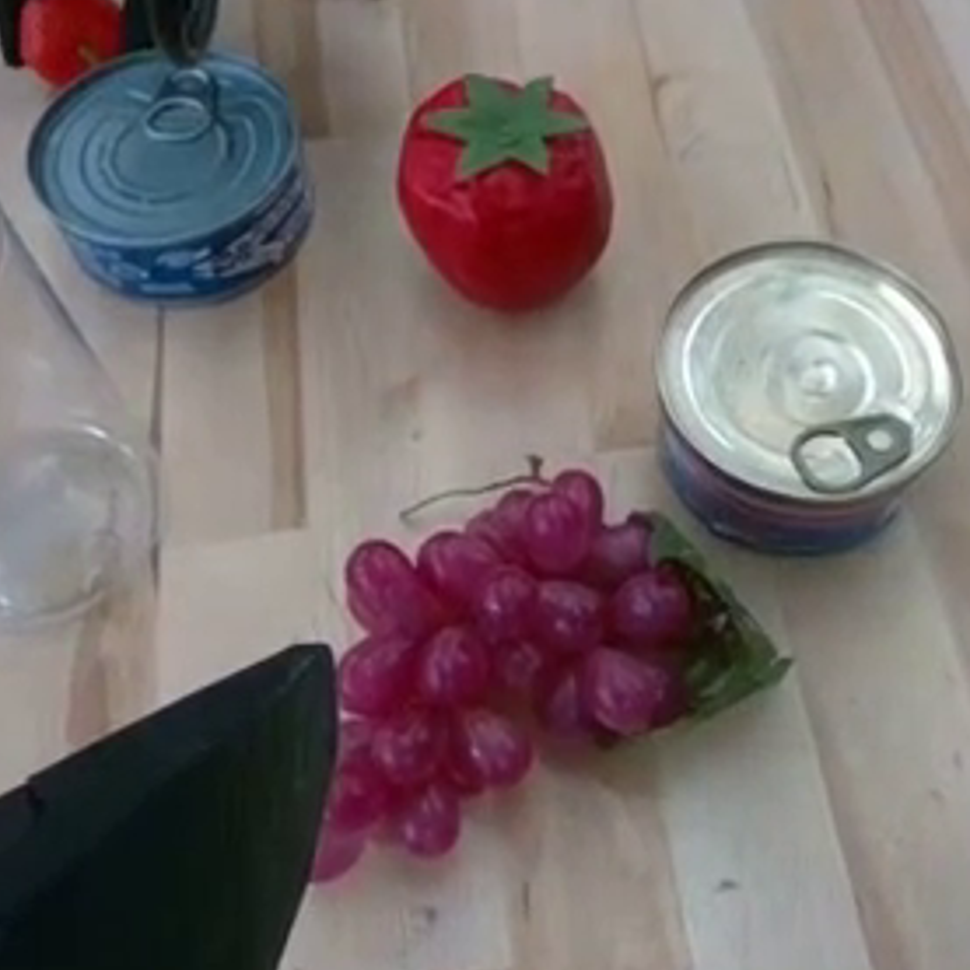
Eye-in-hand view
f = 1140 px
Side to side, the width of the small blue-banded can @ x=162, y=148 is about 3.2 inches.
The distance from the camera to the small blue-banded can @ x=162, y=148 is 14.1 inches.
